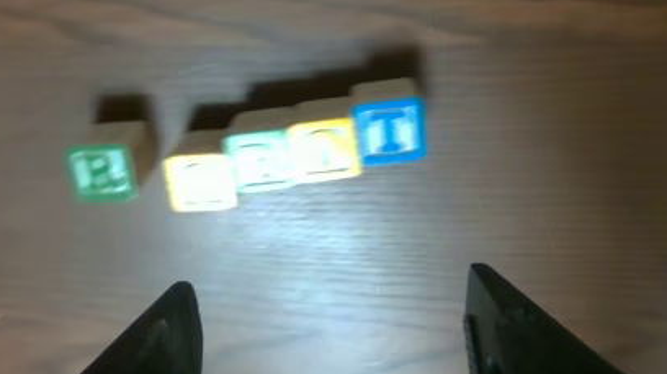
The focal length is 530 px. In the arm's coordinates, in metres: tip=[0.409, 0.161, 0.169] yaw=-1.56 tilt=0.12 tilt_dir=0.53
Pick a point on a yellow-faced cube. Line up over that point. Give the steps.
Yellow-faced cube: pixel (324, 146)
Going straight down, the gripper lands at: (340, 78)
Error right in the picture ≈ -0.006 m
Error up in the picture ≈ -0.024 m
Picture right, in the arm's axes = (cos(yaw), sin(yaw)) = (cos(-1.56), sin(-1.56)) = (0.011, -1.000)
Picture up, in the arm's axes = (-sin(yaw), cos(yaw)) = (1.000, 0.011)
Move = error right · picture right + error up · picture up = -0.006 · (0.011, -1.000) + (-0.024) · (1.000, 0.011) = (-0.024, 0.006) m
Target = tip + move = (0.409, 0.161) + (-0.024, 0.006) = (0.385, 0.167) m
Length of the move = √((-0.024)² + 0.006²) = 0.025 m
Lined up already (within 0.02 m)? 0.025 ≥ 0.02, so no
